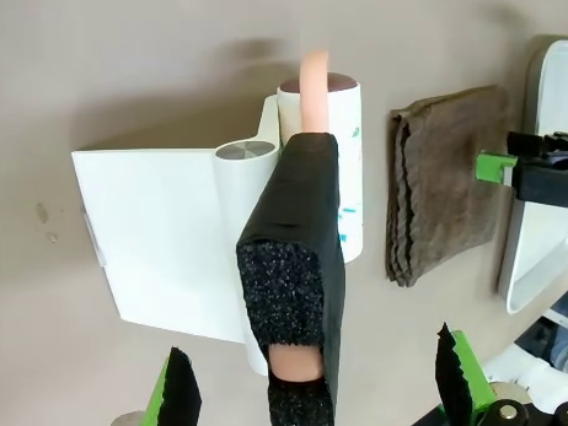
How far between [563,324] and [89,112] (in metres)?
2.288

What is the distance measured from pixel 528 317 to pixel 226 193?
698 millimetres

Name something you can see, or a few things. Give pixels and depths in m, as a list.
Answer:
- lint roller [351, 185]: 0.235 m
- white stand [161, 228]: 0.203 m

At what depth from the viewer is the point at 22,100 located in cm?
18.0

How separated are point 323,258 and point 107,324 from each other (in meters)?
0.187

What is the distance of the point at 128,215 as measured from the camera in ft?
0.677

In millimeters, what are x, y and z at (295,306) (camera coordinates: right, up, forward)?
(3, -23, 108)

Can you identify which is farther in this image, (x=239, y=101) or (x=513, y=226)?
(x=513, y=226)

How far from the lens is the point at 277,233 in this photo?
10.3 centimetres

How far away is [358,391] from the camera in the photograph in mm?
426

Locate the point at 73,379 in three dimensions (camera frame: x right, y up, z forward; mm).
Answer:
(-132, -101, 240)

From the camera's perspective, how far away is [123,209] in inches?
8.11

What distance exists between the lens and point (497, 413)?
0.287 ft

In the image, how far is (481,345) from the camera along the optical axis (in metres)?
0.580

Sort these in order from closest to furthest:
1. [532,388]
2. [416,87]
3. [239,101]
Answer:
[239,101] < [416,87] < [532,388]

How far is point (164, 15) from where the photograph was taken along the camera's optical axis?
20.5 centimetres

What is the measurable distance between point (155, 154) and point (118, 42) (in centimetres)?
6.4

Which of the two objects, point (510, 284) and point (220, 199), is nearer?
point (220, 199)
